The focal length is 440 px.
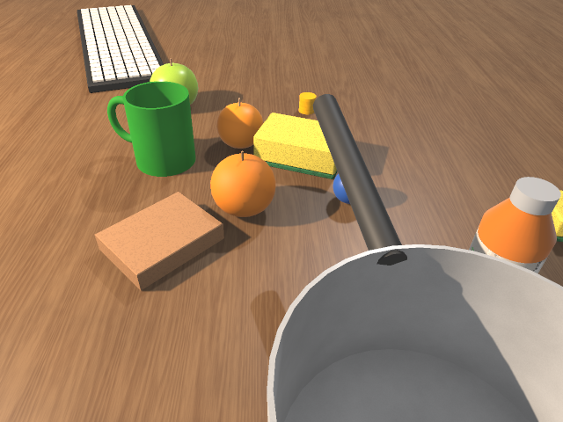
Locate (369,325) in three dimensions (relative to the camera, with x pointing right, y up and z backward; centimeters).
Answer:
(6.6, -8.6, -33.5)

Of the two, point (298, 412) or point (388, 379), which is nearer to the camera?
point (298, 412)

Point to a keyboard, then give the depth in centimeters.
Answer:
(116, 48), 81.5 centimeters

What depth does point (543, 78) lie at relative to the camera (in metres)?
0.804

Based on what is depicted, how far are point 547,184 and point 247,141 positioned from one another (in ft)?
1.126

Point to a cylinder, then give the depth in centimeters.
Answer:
(306, 103), 66.2 centimeters

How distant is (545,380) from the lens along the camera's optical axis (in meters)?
0.296

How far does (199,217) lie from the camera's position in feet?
1.474

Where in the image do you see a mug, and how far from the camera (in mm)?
[157, 127], 496 mm

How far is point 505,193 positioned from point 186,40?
68.2 cm

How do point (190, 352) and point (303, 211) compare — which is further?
point (303, 211)

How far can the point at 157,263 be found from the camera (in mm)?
400

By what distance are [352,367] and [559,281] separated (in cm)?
23.1

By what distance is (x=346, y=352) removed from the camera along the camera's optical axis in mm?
347

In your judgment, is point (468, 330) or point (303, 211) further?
point (303, 211)

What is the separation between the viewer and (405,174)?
0.558 m

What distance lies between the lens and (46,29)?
3.076ft

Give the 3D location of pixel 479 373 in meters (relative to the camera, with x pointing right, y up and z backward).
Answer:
(0.150, -0.123, -0.340)

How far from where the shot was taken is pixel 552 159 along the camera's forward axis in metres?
0.595

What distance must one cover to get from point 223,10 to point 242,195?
2.595ft
